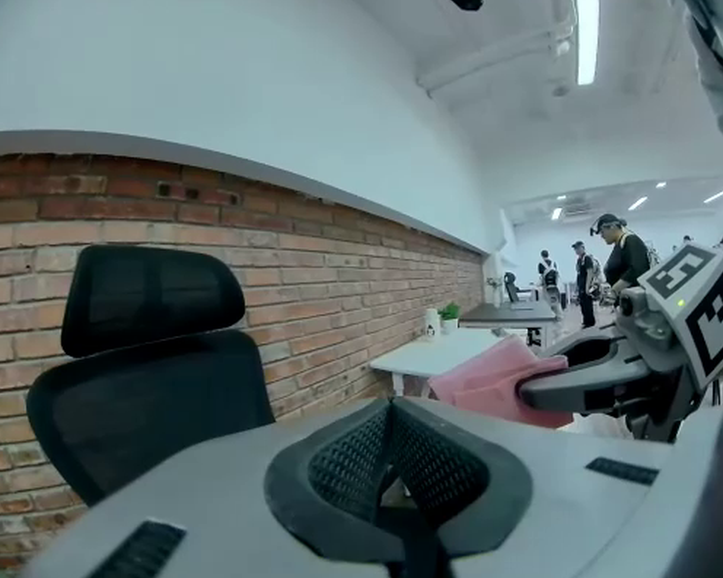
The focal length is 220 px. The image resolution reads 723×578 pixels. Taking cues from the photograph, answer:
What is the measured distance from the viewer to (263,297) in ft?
2.238

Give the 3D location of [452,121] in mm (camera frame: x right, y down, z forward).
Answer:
(968, -1874, 1971)

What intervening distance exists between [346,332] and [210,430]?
604mm

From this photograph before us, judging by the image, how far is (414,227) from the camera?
1320mm

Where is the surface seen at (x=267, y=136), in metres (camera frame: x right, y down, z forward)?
(-0.279, -0.442, 0.546)

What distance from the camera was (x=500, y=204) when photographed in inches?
99.09

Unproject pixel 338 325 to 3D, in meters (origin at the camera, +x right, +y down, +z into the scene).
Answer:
(-0.094, 0.150, 0.898)

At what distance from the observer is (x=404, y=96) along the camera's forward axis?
1206 mm

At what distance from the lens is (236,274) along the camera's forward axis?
62.8 cm

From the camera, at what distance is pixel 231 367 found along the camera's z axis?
1.738 feet

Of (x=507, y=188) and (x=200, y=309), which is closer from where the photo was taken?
(x=200, y=309)

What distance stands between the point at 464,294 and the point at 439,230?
961 mm

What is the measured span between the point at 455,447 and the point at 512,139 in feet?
12.089

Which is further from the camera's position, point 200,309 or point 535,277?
point 535,277

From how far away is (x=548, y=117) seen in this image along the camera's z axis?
1.886m

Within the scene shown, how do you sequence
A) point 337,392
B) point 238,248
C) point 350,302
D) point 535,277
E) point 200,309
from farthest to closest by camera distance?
point 535,277
point 350,302
point 337,392
point 238,248
point 200,309

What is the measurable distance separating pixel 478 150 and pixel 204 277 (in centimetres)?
355.3

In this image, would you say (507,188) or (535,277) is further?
(535,277)

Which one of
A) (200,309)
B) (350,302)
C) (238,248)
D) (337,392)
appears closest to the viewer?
(200,309)

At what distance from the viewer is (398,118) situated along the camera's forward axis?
1.109 metres

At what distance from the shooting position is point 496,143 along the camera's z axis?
243.5 centimetres

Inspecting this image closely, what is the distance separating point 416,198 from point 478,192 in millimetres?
1765

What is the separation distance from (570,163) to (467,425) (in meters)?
3.566
